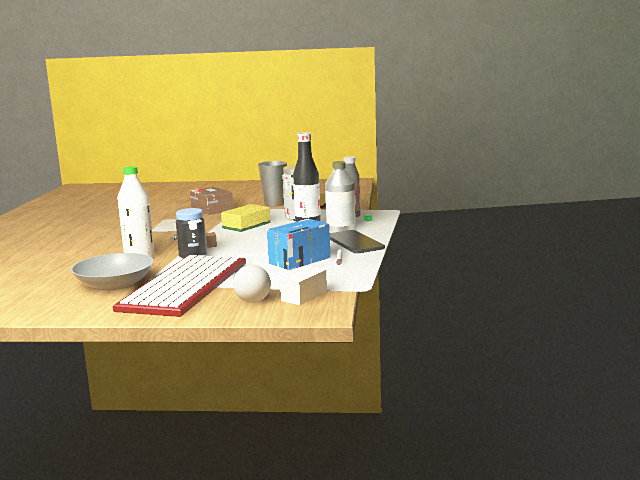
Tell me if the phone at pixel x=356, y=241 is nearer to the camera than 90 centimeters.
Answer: no
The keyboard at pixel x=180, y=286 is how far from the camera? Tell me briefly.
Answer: Around 139 centimeters.
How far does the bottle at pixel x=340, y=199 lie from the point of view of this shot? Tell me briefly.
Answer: 175 centimeters from the camera.
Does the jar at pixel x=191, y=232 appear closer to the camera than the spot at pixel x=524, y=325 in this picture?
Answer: yes
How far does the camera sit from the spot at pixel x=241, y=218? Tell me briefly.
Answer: Close to 180 centimeters.
